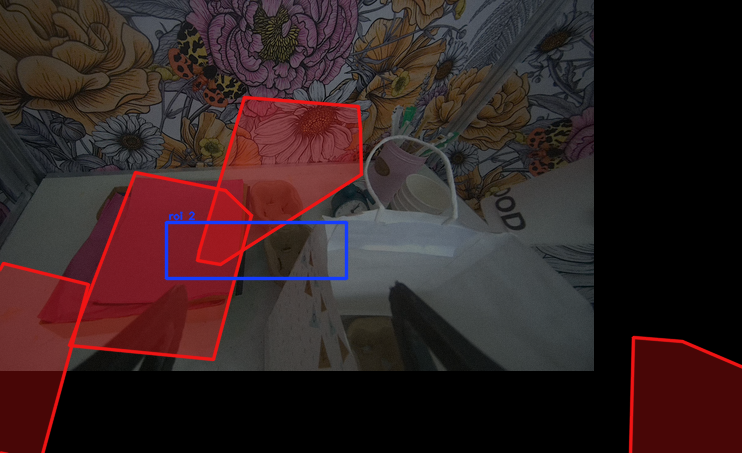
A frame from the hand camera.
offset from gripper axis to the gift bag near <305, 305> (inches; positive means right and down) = (0.6, 2.9)
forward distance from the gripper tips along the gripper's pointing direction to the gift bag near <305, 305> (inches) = 1.8
